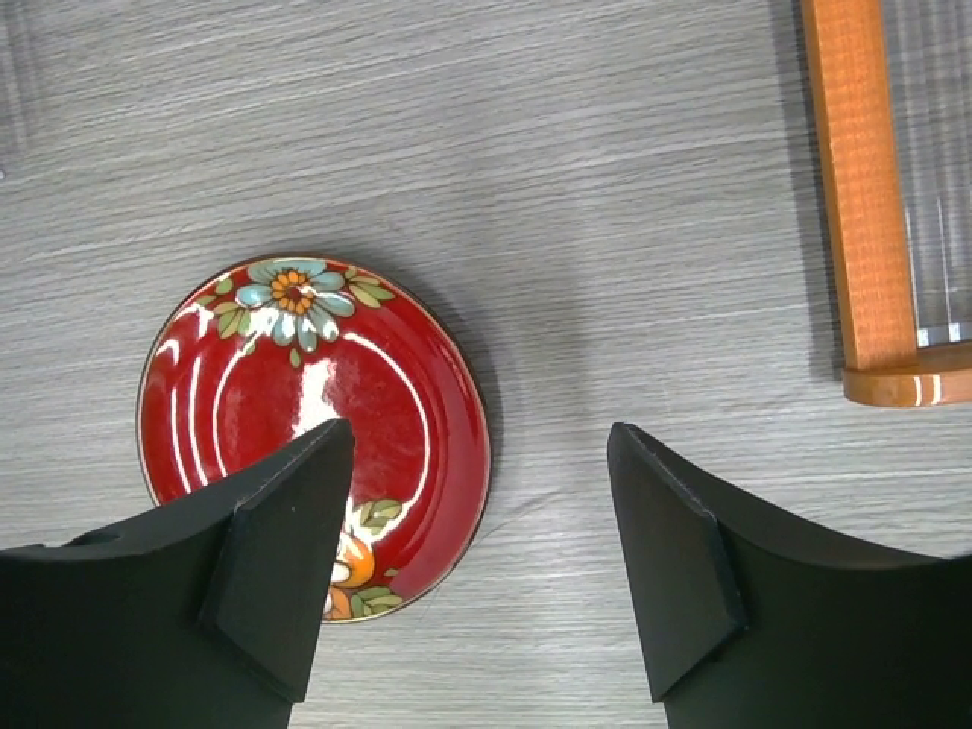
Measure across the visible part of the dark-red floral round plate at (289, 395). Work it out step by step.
Real size ~ 15.4 cm
Opposite edges: (169, 319), (476, 532)
Apparent size = sqrt((476 - 169)**2 + (532 - 319)**2) = 374 px
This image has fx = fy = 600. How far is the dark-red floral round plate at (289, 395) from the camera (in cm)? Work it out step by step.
Depth = focal length * real size / apparent size = 600 * 15.4 / 374 = 24.7 cm
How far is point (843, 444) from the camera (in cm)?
22.6
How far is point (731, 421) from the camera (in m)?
0.232
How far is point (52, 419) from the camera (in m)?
0.288
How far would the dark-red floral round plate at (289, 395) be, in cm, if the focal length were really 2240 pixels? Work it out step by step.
Depth = focal length * real size / apparent size = 2240 * 15.4 / 374 = 92.2 cm
